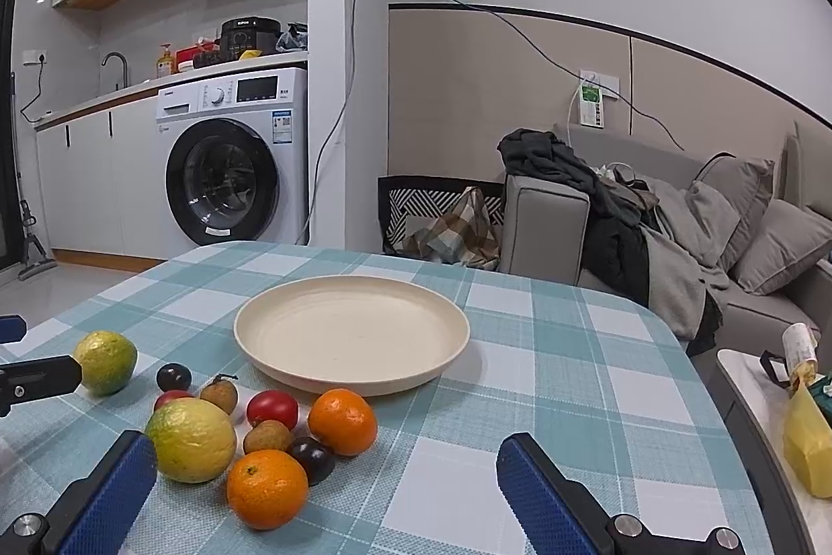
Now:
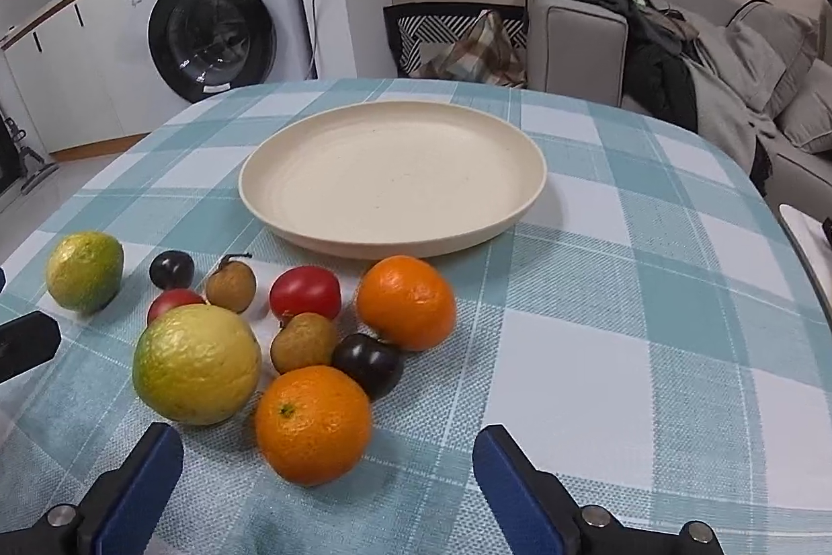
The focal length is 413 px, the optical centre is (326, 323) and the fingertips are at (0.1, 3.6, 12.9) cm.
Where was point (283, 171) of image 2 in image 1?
[269, 320]
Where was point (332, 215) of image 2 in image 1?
[301, 357]
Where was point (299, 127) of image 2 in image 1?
[286, 288]
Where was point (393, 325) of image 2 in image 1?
[330, 433]
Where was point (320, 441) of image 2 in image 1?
[271, 491]
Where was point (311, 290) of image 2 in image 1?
[277, 407]
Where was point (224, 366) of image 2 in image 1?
[212, 440]
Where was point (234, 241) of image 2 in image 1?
[224, 368]
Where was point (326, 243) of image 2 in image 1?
[293, 378]
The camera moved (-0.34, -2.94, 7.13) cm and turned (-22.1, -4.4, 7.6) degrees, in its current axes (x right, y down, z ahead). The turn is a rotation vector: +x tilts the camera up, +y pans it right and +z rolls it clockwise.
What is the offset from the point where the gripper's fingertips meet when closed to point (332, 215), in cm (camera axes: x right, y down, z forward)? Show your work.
Match in image 1: (301, 357)
Lens distortion: too large to triangulate
Depth ≈ 24.3 cm
Right of the camera ≈ 0.3 cm
Down from the camera ≈ -6.5 cm
Offset = (right, down, depth) − fingertips = (0.3, -6.5, 24.3) − (0.1, 3.6, 12.9) = (0.2, -10.1, 11.4) cm
Between the fingers? no
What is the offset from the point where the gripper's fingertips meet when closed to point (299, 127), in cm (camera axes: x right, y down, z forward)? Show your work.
Match in image 1: (286, 288)
Lens distortion: too large to triangulate
Depth ≈ 29.6 cm
Right of the camera ≈ -2.1 cm
Down from the camera ≈ -15.3 cm
Offset = (right, down, depth) − fingertips = (-2.1, -15.3, 29.6) − (0.1, 3.6, 12.9) = (-2.2, -18.9, 16.7) cm
Between the fingers? no
